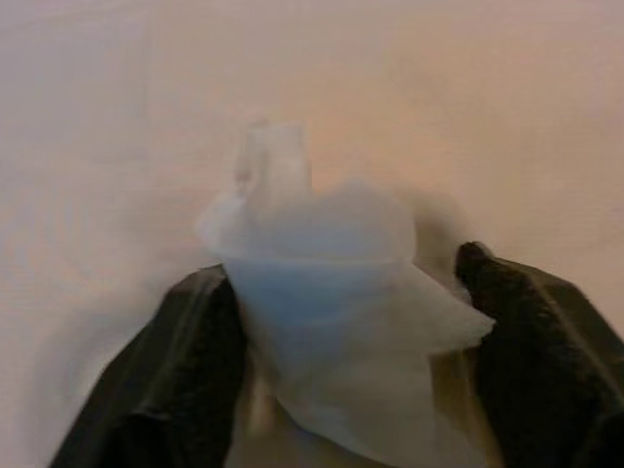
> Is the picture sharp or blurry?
Blurry and soft
> What is the depth value of the point at (200, 313)? Tell me briefly.
6.9 cm, roughly.
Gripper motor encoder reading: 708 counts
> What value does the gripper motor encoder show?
The gripper motor encoder shows 708 counts.
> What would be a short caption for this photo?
Crumpled white tissue between dark gripper fingers
> is the point at (289, 225) behind the point at (437, 176) depth-wise
Return a boolean.
False
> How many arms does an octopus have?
Eight
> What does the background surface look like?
A plain, pale, pinkish-beige surface
> Can you tell if the crumpled white tissue at pixel (327, 314) is closer to the camera than the point at (163, 28)? Return a boolean.
True
